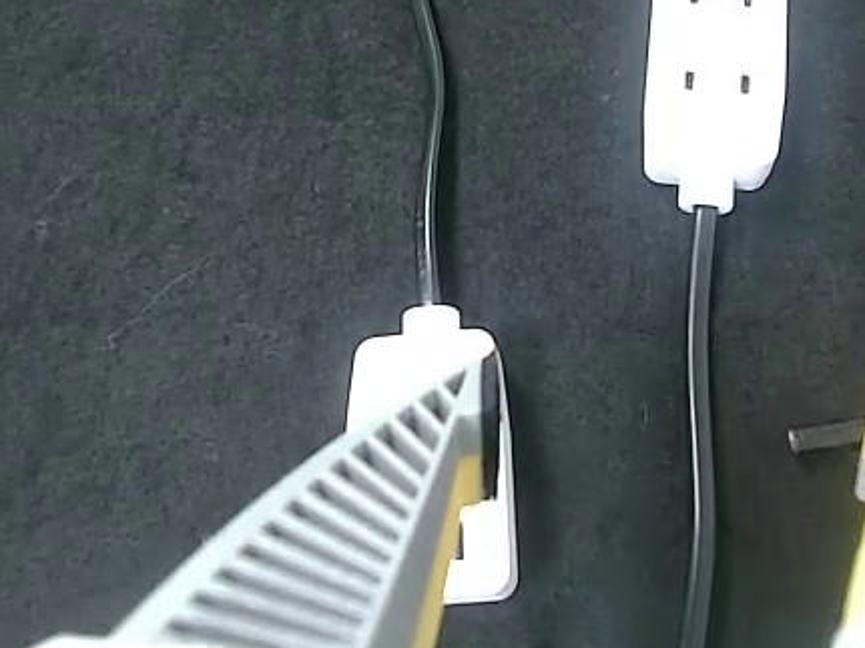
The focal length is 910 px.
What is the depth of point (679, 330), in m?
0.192
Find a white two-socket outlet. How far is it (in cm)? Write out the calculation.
Pixel: (717, 13)
Opposite edges: (647, 83), (786, 90)
Apparent span = sqrt((786 - 647)**2 + (90 - 83)**2) = 139 px
Actual span ~ 2.9 cm
Depth = focal length * actual span / apparent span = 910 * 2.9 / 139 = 19.0 cm
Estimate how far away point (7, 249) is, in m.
0.200
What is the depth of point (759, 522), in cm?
17.8
